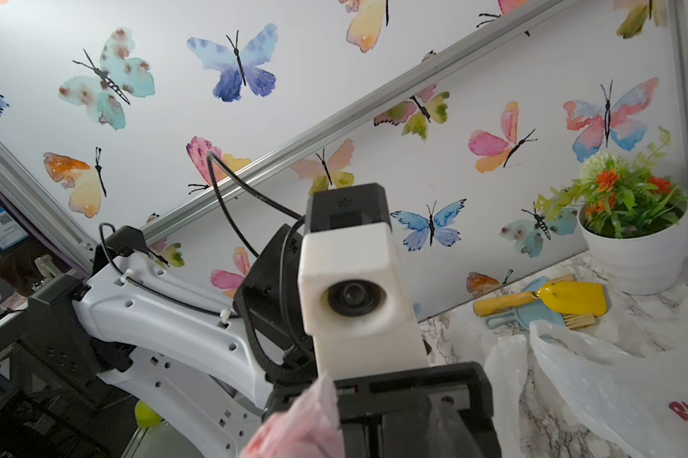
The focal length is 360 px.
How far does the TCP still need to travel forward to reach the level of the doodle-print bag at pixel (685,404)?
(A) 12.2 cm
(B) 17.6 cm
B
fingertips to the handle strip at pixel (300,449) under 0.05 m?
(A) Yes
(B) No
A
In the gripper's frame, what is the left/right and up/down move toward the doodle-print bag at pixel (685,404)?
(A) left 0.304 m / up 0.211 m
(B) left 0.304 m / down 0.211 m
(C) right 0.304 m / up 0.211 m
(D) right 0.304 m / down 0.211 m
D
